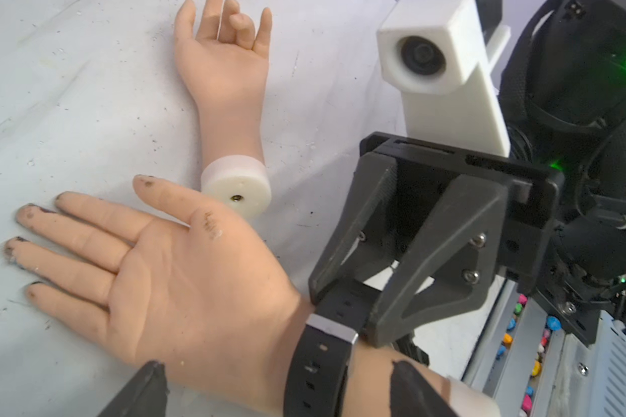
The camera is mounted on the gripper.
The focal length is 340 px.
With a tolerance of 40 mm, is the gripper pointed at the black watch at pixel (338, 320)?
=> yes
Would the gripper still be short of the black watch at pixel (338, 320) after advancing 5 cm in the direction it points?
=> no
